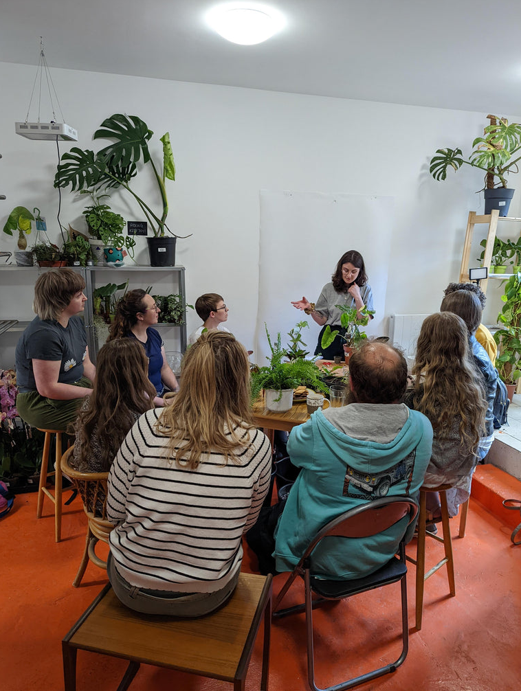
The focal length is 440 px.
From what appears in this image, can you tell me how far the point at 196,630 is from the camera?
1.23 meters

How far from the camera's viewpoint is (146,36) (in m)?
2.69

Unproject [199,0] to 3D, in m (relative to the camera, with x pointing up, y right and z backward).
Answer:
(1.76, -0.31, -2.24)

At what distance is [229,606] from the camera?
1.31m

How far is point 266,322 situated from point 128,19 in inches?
95.9

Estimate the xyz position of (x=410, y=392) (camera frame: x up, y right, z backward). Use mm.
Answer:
(-196, 627, -1836)

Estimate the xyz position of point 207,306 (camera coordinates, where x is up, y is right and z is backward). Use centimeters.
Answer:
(27, -36, -304)

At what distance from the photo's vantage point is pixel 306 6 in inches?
89.0

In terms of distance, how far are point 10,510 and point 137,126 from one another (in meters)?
2.83

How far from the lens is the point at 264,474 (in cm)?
128

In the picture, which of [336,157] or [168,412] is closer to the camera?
[168,412]

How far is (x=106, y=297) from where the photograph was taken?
3.50 meters

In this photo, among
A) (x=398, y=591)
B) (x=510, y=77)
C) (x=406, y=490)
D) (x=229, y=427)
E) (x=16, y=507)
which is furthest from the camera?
(x=510, y=77)

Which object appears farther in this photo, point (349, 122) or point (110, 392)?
point (349, 122)

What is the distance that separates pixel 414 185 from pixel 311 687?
13.1ft

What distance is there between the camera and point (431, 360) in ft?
5.82

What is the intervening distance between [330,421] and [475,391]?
27.3 inches

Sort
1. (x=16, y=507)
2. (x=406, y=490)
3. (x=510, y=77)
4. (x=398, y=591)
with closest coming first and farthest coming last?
(x=406, y=490)
(x=398, y=591)
(x=16, y=507)
(x=510, y=77)

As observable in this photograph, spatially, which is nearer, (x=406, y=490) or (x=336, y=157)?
(x=406, y=490)

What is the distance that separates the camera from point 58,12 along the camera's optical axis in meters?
2.38

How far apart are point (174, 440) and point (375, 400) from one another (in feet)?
2.31

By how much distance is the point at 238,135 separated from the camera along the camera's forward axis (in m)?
3.72

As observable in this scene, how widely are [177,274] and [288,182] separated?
1.28 metres
